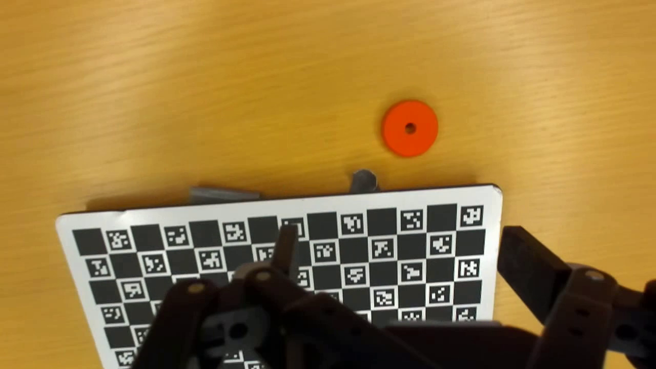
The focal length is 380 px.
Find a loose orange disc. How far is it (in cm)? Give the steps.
Position in the image: (410, 128)
Edge pixels: (410, 100), (410, 156)
Apparent span = 156 - 100 = 56 px
Real span: about 3.6 cm
Depth = focal length * real span / apparent span = 380 * 3.6 / 56 = 24.4 cm
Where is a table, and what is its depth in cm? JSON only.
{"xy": [230, 103], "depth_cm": 25.3}
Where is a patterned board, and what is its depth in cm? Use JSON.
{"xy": [353, 251], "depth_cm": 26.1}
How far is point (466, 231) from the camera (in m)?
0.26
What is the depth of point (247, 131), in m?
0.26
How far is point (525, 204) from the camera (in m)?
0.27
